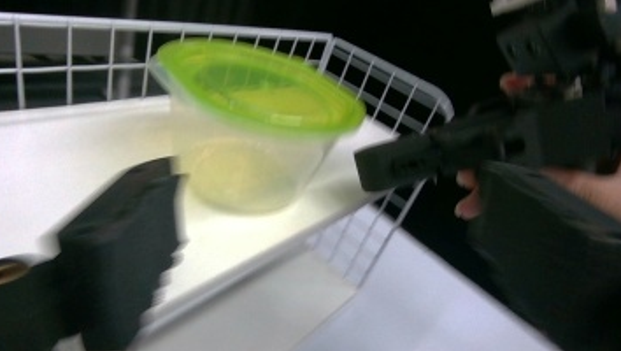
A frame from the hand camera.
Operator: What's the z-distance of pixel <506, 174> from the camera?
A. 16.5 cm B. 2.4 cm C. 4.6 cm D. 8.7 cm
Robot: D
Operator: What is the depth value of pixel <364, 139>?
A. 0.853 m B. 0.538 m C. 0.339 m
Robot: C
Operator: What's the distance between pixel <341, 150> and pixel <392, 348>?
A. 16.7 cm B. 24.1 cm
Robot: B
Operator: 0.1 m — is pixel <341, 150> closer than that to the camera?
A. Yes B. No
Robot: B
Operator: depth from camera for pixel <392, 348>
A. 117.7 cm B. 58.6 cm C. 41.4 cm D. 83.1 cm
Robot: C
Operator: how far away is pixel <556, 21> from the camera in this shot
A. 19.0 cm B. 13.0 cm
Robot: A
